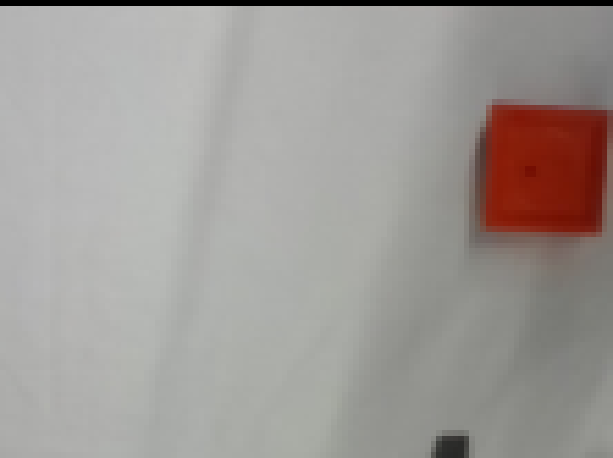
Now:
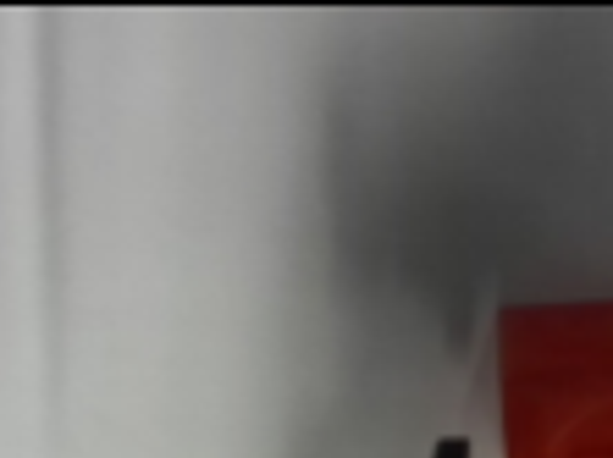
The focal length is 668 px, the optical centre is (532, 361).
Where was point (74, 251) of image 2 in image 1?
[279, 49]
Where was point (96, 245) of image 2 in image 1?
[291, 47]
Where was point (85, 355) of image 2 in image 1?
[271, 110]
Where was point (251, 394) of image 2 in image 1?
[356, 145]
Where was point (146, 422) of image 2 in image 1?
[295, 155]
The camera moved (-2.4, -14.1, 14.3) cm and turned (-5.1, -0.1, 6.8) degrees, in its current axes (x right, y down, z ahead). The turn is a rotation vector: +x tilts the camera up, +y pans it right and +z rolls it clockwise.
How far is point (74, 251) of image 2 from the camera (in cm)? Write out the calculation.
Match in image 1: (279, 49)
Lens distortion: small
Without the rotation = (279, 49) rotated by (5.1, 0.1, -6.8) degrees = (229, 8)
Disparity in y = 8 - 251 = -243 px
Pixels from centre = 8 - 361 = -353 px
Depth = (focal length · move down - pixels from centre · move ahead) / disparity = (668 · (-14.1) - (-353) · 14.3) / (-243) = (-9418.8 - (-5047.9)) / (-243) = -4370.9 / (-243) = 18.0 cm
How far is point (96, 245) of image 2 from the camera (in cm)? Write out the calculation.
Match in image 1: (291, 47)
Lens distortion: small
Without the rotation = (291, 47) rotated by (5.1, 0.1, -6.8) degrees = (241, 4)
Disparity in y = 4 - 245 = -241 px
Pixels from centre = 4 - 361 = -357 px
Depth = (focal length · move down - pixels from centre · move ahead) / disparity = (668 · (-14.1) - (-357) · 14.3) / (-241) = (-9418.8 - (-5105.1)) / (-241) = -4313.7 / (-241) = 17.9 cm
